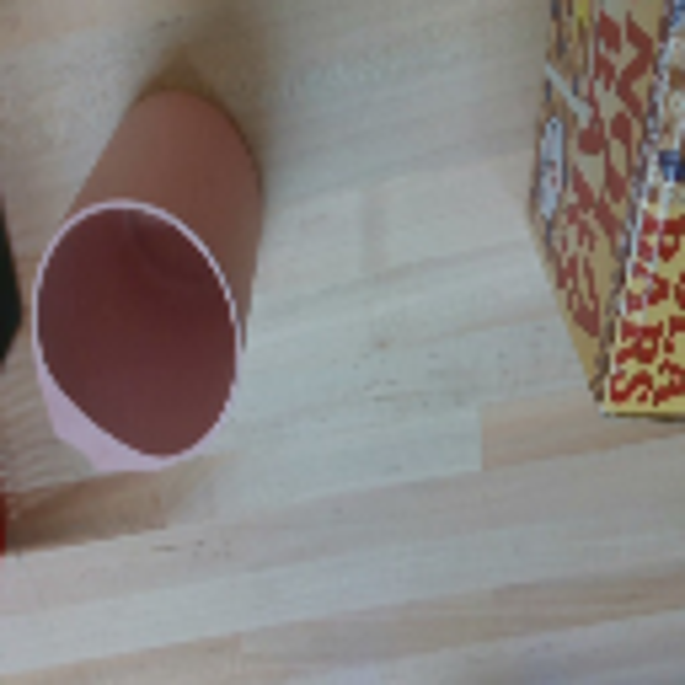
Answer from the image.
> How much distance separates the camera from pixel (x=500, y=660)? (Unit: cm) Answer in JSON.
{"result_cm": 43.8}
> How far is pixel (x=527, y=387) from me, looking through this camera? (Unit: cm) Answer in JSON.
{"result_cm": 36.1}
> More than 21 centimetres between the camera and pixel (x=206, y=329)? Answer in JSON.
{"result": true}
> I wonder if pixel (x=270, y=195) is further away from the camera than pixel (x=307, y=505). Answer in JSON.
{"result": false}
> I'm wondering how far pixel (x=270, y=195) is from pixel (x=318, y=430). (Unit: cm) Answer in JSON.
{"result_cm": 10.6}
